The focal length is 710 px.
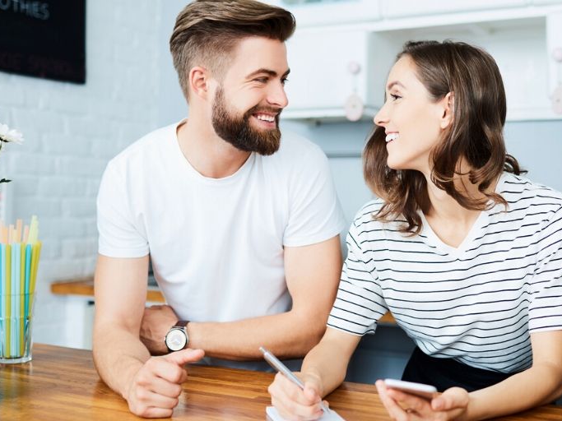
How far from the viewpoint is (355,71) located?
2526 millimetres

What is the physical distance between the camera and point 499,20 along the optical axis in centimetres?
233

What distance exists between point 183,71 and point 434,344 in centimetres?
92

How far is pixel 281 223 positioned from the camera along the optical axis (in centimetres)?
170

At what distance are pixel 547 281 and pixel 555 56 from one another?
1125 mm

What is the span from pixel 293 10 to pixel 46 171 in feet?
3.77

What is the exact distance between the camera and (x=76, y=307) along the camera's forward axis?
2919mm

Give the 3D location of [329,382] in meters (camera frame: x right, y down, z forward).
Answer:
(0.08, 0.30, 1.23)

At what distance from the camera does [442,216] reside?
148cm

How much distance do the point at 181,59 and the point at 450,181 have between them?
2.59ft

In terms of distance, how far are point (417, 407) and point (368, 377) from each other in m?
1.86

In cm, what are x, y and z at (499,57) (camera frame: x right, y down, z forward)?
(83, -58, 265)

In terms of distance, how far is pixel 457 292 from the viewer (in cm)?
138

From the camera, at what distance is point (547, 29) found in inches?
87.1

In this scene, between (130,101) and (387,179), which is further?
(130,101)

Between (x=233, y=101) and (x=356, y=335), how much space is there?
63cm

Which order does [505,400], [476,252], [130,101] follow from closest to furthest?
[505,400] < [476,252] < [130,101]

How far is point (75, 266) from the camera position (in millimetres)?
3032

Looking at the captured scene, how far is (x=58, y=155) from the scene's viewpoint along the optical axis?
9.50ft

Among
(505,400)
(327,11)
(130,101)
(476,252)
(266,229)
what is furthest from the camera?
(130,101)

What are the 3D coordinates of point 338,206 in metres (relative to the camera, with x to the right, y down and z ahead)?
(0.14, -0.01, 1.77)

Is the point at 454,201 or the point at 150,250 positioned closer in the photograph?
the point at 454,201

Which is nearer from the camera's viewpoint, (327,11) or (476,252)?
(476,252)
